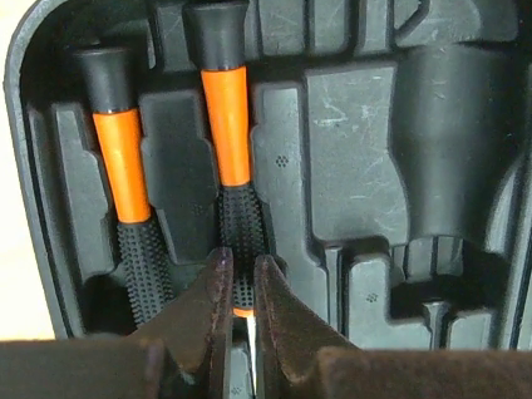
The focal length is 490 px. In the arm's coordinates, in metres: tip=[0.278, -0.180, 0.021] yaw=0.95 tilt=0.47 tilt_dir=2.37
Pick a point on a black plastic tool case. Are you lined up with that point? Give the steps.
Black plastic tool case: at (443, 122)
Spot straight below the gripper: (240, 231)
Error right in the image ~ 0.059 m
Error up in the image ~ 0.042 m
Image right, in the arm's axes = (cos(yaw), sin(yaw)) = (cos(0.95), sin(0.95)) = (0.582, 0.813)
Image up, in the arm's axes = (-sin(yaw), cos(yaw)) = (-0.813, 0.582)
Move = error right * image right + error up * image up = 0.059 * (0.582, 0.813) + 0.042 * (-0.813, 0.582) = (0.000, 0.072) m
Target = tip + move = (0.278, -0.180) + (0.000, 0.072) = (0.278, -0.108) m
Length of the move = sqrt(0.000**2 + 0.072**2) = 0.072 m
Lined up (within 0.02 m)? 0.072 >= 0.02, so no
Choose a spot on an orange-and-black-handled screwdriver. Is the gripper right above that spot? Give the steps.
Orange-and-black-handled screwdriver: at (106, 65)
Spot straight below the gripper: (240, 231)
Error right in the image ~ -0.034 m
Error up in the image ~ 0.059 m
Image right, in the arm's axes = (cos(yaw), sin(yaw)) = (cos(0.95), sin(0.95)) = (0.582, 0.813)
Image up, in the arm's axes = (-sin(yaw), cos(yaw)) = (-0.813, 0.582)
Move = error right * image right + error up * image up = -0.034 * (0.582, 0.813) + 0.059 * (-0.813, 0.582) = (-0.068, 0.007) m
Target = tip + move = (0.278, -0.180) + (-0.068, 0.007) = (0.210, -0.173) m
Length of the move = sqrt((-0.068)**2 + 0.007**2) = 0.068 m
Lined up (within 0.02 m)? 0.068 >= 0.02, so no
